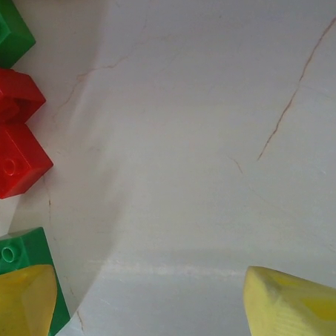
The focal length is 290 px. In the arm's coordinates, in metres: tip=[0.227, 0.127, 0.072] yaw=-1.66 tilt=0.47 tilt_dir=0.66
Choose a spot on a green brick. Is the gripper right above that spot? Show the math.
Green brick: at (21, 254)
Where the gripper would land: (188, 227)
Offset right in the image ≈ -0.093 m
Offset up in the image ≈ -0.020 m
Image right, in the arm's axes = (cos(yaw), sin(yaw)) = (cos(-1.66), sin(-1.66)) = (-0.089, -0.996)
Image up, in the arm's axes = (-sin(yaw), cos(yaw)) = (0.996, -0.089)
Move = offset right * image right + offset up * image up = -0.093 * (-0.089, -0.996) + (-0.020) * (0.996, -0.089) = (-0.012, 0.094) m
New position = tip + move = (0.227, 0.127) + (-0.012, 0.094) = (0.215, 0.221) m
Length of the move = sqrt((-0.012)^2 + 0.094^2) = 0.095 m
Lined up (within 0.02 m)? 0.095 >= 0.02, so no
